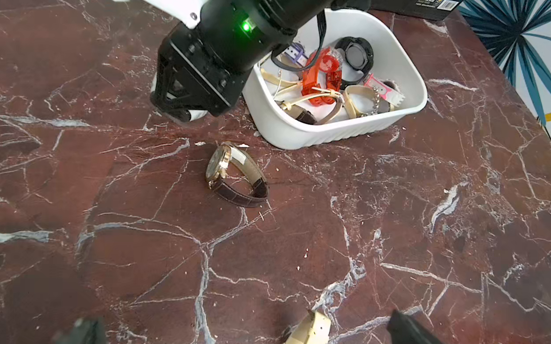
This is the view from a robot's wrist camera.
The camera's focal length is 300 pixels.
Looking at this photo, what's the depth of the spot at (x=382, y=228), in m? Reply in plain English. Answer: From the lens, the spot at (x=382, y=228) is about 0.373 meters away.
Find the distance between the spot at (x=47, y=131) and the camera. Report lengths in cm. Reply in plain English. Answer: Along the camera's viewing axis, the spot at (x=47, y=131) is 25.7 centimeters out.
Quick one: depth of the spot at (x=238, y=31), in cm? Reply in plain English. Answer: The z-distance from the camera to the spot at (x=238, y=31) is 19.9 centimeters.
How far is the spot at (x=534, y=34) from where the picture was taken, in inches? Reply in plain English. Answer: In camera coordinates, the spot at (x=534, y=34) has a depth of 26.4 inches.
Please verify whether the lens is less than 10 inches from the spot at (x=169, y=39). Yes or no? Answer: yes
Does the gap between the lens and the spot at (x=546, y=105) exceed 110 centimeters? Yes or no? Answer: no
